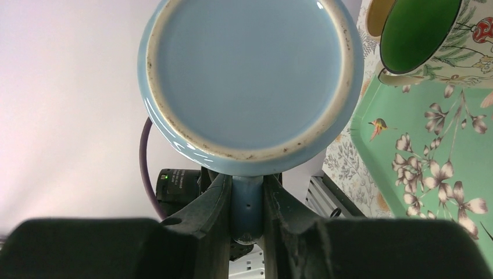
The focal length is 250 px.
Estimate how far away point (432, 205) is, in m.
0.329
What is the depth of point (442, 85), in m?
0.333
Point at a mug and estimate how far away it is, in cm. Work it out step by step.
Position in the image: (250, 63)
Edges: (139, 88), (360, 88)
Apparent span = 360 − 139 = 221 px
True span ≈ 9.6 cm
Distance = focal length × true span ÷ apparent span = 250 × 9.6 ÷ 221 = 10.9 cm
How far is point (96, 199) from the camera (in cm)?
71.5
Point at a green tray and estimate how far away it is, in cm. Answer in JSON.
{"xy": [427, 119], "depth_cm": 35.2}
